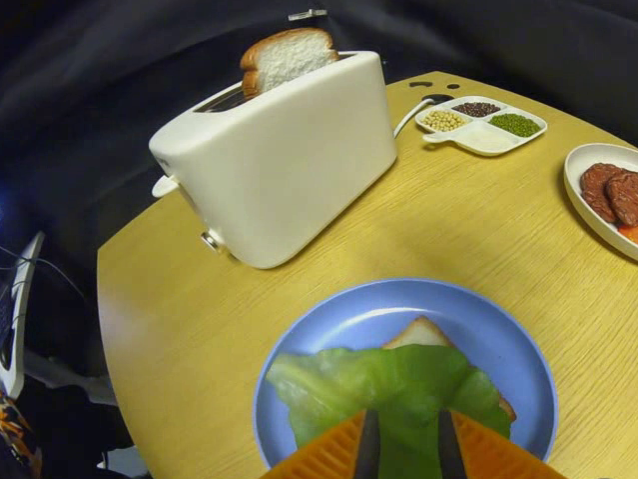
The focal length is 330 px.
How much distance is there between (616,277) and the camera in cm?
19.8

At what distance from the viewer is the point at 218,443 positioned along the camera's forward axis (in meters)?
0.219

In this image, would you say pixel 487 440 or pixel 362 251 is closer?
pixel 487 440

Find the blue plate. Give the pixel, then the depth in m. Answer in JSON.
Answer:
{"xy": [508, 336], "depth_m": 0.182}

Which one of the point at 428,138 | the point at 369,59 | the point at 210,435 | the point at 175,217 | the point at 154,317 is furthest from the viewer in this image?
the point at 175,217

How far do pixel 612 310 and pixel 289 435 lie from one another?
0.924ft

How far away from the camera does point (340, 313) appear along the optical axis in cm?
23.8

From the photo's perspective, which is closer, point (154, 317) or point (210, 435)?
point (210, 435)

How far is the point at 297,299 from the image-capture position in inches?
11.51

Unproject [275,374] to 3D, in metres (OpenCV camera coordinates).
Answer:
(-0.034, 0.099, 0.200)

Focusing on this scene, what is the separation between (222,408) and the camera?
0.788 feet

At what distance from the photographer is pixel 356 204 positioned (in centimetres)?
35.5

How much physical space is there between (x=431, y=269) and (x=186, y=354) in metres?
0.255

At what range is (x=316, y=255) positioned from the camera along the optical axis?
32.1 centimetres

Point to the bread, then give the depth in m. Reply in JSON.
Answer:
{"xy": [418, 332], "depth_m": 0.204}

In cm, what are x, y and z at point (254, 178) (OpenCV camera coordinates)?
(-5.1, -5.4, 24.5)

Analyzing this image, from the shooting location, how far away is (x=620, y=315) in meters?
0.174

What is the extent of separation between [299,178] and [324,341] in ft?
0.500

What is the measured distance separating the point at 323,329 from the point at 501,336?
0.130 meters

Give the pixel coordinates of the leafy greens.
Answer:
(388, 391)
